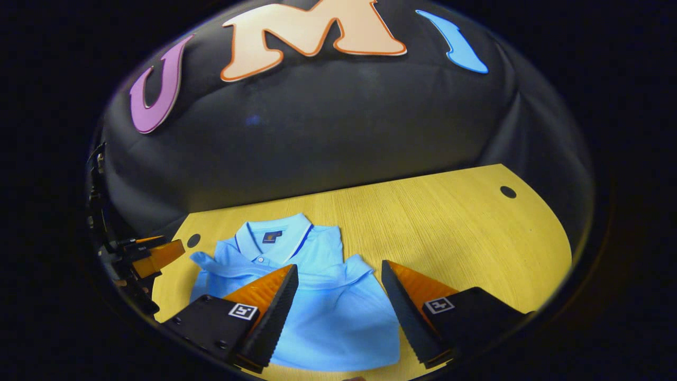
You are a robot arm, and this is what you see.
**Question:** Please compare the point at (311, 144) and the point at (414, 172) and say which is nearer to the camera.
**Answer:** The point at (311, 144), I think.

**Question:** How far is the point at (202, 151) from me, looking through this camera (cm)? Roughly is fine.
**Answer:** The camera is 28 cm from the point at (202, 151).

**Question:** Could you figure out which of the point at (432, 297) and the point at (219, 109) is farther away?
**Answer:** The point at (219, 109) lies farther out.

**Question:** Measure how far the point at (435, 157) and the point at (202, 151) are from each other. I need it in cm. Roughly is fine.
**Answer:** Best guess: 56 cm.

**Question:** In three-dimensional space, how far apart are the point at (432, 297) and the point at (217, 187) (cm)? Roughly is fine.
**Answer:** It's about 47 cm.

